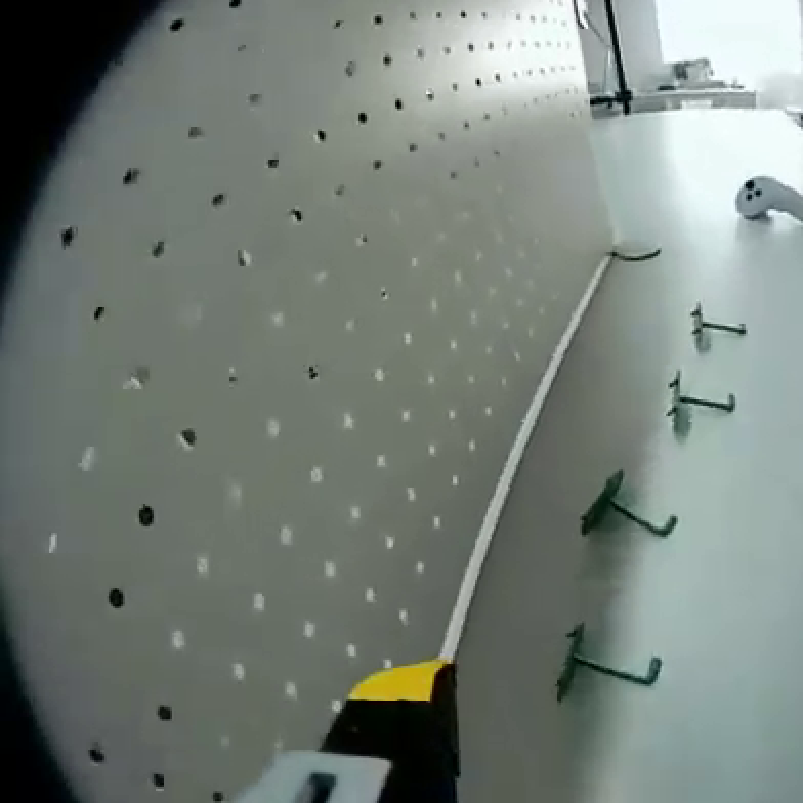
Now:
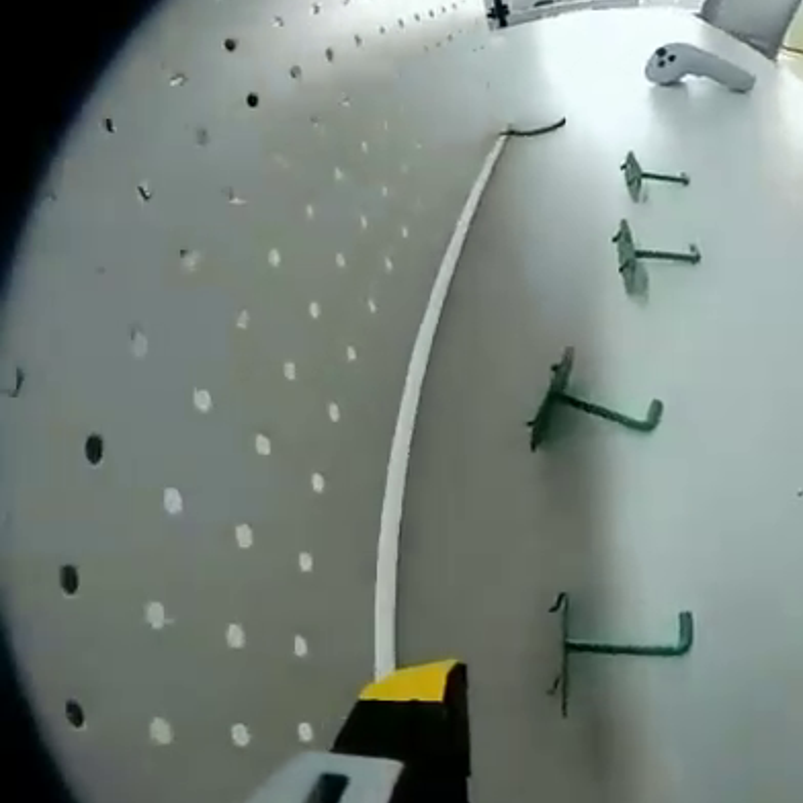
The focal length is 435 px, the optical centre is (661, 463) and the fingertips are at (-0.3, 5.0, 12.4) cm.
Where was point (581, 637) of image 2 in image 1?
[585, 656]
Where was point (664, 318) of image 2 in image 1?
[696, 455]
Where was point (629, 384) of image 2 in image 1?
[661, 502]
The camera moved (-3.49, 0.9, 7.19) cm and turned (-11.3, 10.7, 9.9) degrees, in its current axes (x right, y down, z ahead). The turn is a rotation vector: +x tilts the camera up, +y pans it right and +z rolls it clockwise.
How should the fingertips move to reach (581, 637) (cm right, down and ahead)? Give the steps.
In image 1: (585, 656)
Lens distortion: too large to triangulate
Estimated depth ≈ 13.5 cm
Right of the camera ≈ -2.7 cm
Down from the camera ≈ 5.8 cm
Offset = (right, down, depth) − fingertips = (-2.7, 5.8, 13.5) − (-0.3, 5.0, 12.4) = (-2.4, 0.8, 1.1) cm
Between the fingers? maybe
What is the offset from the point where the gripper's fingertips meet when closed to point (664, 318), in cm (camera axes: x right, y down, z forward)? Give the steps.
In image 1: (696, 455)
Lens distortion: small
Corrected for the turn = (696, 455) rotated by (11.3, -10.7, -9.9) degrees = (605, 369)
Shift in x = 605 − 664 = -59 px
Pixels from centre = 605 − 661 = -56 px
Depth = (focal length × move right − pixels from centre × move ahead) ÷ shift = (435 × (-3.49) − (-56) × 7.19) ÷ (-59) = (-1518.15 − (-402.64)) ÷ (-59) = -1115.51 ÷ (-59) = 18.9 cm
Right of the camera ≈ 0.2 cm
Down from the camera ≈ -6.6 cm
Offset = (right, down, depth) − fingertips = (0.2, -6.6, 18.9) − (-0.3, 5.0, 12.4) = (0.5, -11.6, 6.5) cm
Between the fingers? no
